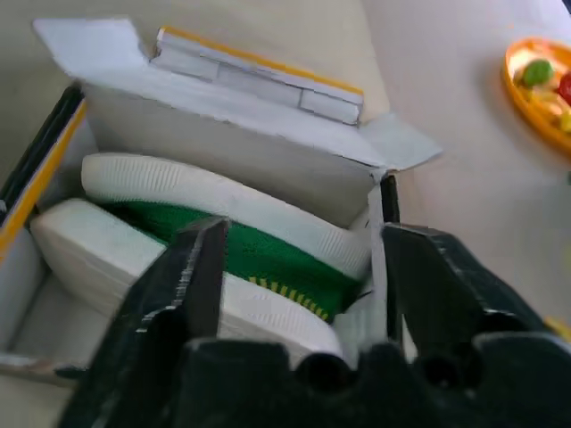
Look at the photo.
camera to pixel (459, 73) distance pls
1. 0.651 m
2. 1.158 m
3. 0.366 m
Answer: 3
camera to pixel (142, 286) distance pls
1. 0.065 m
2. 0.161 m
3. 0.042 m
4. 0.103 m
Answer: 1
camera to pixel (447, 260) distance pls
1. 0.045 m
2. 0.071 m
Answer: 2
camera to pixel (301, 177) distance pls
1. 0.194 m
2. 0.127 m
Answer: 1
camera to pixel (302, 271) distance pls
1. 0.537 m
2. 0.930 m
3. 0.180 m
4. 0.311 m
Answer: 3
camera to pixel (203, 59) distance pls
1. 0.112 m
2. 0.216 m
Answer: 2
